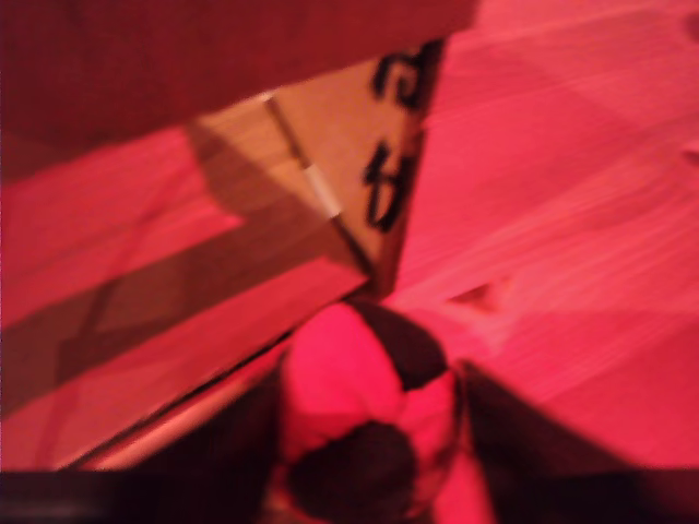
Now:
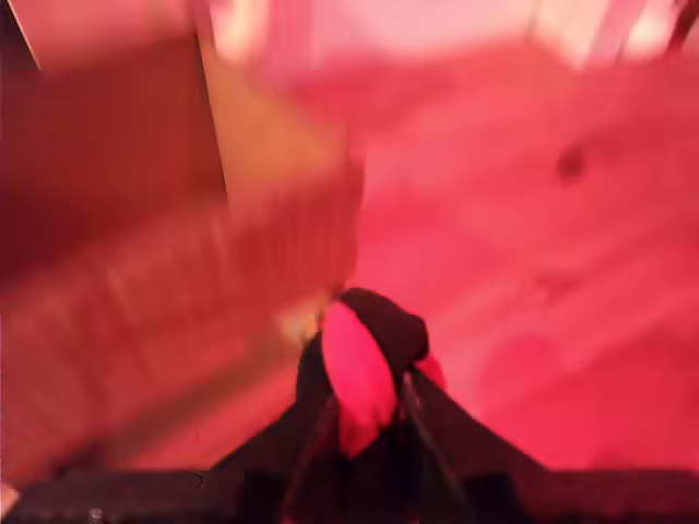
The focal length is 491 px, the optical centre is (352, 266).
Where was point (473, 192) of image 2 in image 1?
[574, 55]
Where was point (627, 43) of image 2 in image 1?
out of view
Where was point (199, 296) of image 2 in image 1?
out of view
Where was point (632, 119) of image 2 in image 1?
out of view
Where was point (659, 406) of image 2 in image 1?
out of view
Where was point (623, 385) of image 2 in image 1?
out of view
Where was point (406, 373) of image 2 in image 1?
on the gripper
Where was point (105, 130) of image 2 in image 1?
out of view
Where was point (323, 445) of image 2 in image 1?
on the gripper
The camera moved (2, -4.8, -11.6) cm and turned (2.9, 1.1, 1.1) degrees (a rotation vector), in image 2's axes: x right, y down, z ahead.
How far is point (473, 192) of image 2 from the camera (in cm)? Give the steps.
Same point in image 1: (574, 55)
Lens distortion: small
Without the rotation = (574, 55) rotated by (-2.9, -1.1, -1.1) degrees = (555, 81)
Parallax in y = 81 - 192 = -111 px
Pixels from centre = 81 - 266 = -185 px
Depth = (focal length * move down - pixels from centre * move ahead) / parallax = (491 * (-4.8) - (-185) * (-11.6)) / (-111) = (-2356.8 - 2146) / (-111) = -4502.8 / (-111) = 40.6 cm
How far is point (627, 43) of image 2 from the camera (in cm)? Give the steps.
Same point in image 1: out of view, so can't triangulate
Depth: about 55.8 cm
